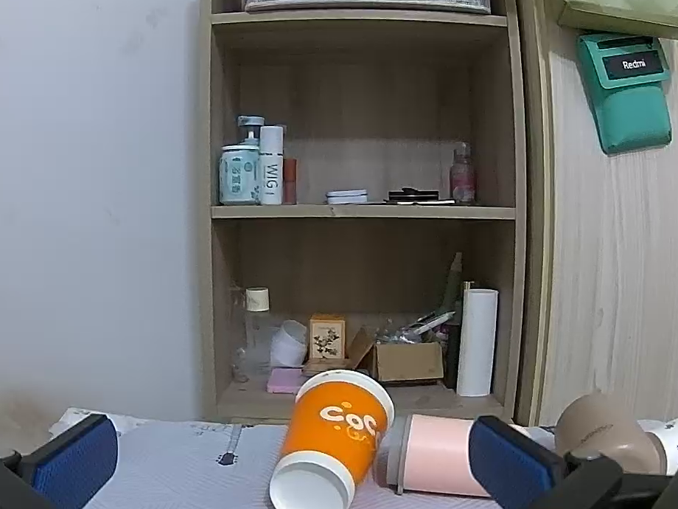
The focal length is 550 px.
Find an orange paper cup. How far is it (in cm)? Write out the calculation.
Pixel: (343, 414)
Edges: (288, 429), (370, 468)
Span in the image = √((370 − 288)² + (468 − 429)²) = 91 px
Physical span ≈ 7.0 cm
Depth = focal length × physical span / span in the image = 550 × 7.0 / 91 = 42.3 cm
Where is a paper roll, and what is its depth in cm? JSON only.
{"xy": [478, 330], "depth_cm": 87.5}
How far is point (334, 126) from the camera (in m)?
1.061
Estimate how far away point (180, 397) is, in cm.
124.6
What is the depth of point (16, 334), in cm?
126.1
